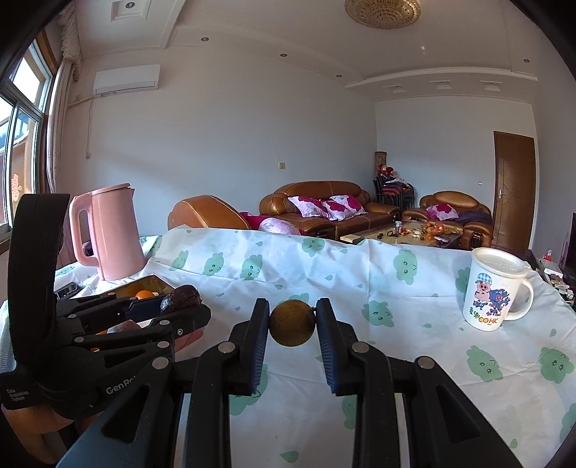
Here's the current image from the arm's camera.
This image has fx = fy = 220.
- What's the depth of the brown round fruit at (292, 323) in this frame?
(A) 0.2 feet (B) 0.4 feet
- B
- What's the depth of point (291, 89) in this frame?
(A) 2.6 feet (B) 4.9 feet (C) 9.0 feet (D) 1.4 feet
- C
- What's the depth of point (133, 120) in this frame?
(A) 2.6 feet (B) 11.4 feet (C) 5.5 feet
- C
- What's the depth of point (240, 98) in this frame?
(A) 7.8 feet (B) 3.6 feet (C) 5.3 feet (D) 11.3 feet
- A
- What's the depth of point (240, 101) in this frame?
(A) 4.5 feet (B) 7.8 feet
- B
